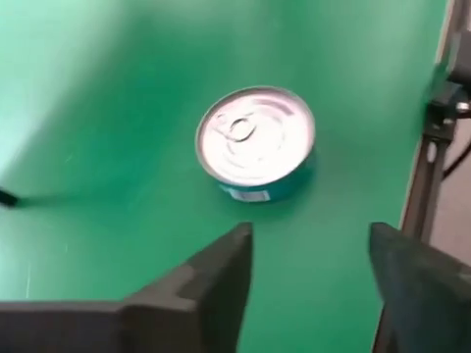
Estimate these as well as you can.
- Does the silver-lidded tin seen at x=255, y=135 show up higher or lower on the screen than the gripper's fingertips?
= higher
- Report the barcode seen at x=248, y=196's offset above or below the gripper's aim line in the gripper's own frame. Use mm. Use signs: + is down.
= 33
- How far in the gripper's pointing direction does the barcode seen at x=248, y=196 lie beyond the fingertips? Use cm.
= 11.0
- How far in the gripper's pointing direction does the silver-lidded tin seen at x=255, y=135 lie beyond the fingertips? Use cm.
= 11.6
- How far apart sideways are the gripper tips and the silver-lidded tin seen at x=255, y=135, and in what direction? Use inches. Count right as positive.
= -1.2
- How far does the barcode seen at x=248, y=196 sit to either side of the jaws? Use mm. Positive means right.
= -35
